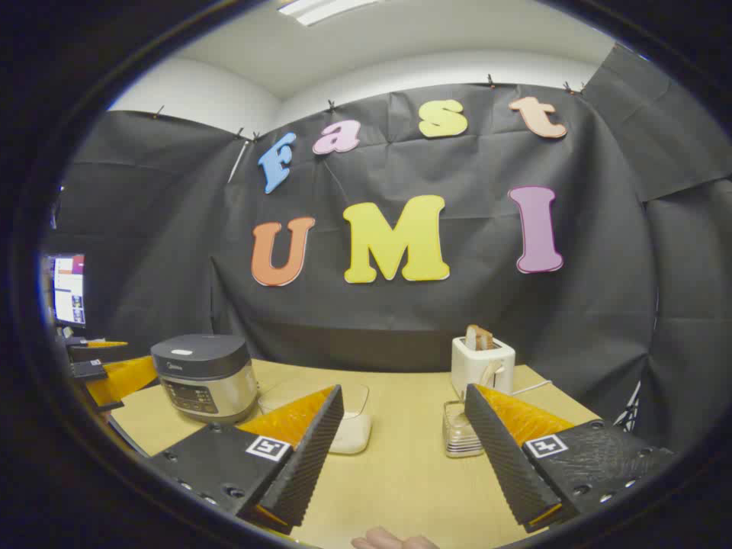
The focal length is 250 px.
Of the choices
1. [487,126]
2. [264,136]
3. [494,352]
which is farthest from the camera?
[264,136]

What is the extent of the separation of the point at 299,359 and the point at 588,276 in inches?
43.04

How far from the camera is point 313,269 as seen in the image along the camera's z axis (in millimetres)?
920

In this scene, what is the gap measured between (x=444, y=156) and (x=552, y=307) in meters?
0.676

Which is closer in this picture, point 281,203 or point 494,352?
point 494,352

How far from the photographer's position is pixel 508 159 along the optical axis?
0.661 m

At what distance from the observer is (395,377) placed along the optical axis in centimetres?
74.6

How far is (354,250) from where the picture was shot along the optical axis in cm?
85.7

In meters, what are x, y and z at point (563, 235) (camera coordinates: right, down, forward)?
(0.580, -0.153, 0.571)

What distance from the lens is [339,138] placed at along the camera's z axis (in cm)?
97.1

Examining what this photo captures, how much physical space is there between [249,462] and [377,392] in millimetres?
663

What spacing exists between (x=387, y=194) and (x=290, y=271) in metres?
0.489

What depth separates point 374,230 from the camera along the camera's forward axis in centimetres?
83.2

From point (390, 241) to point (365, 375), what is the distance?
1.684 ft

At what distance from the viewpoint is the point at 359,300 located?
83.4 centimetres

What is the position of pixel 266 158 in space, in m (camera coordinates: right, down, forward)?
(-0.552, -0.711, 1.146)

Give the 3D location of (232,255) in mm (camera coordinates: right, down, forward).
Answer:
(-643, -115, 1078)

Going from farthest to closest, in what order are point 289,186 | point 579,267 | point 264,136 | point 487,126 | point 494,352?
point 264,136, point 289,186, point 487,126, point 579,267, point 494,352

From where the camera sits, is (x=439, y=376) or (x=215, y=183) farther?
(x=215, y=183)

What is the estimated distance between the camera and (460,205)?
72.1 cm

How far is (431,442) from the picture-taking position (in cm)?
35.7

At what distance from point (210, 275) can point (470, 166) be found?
50.22 inches
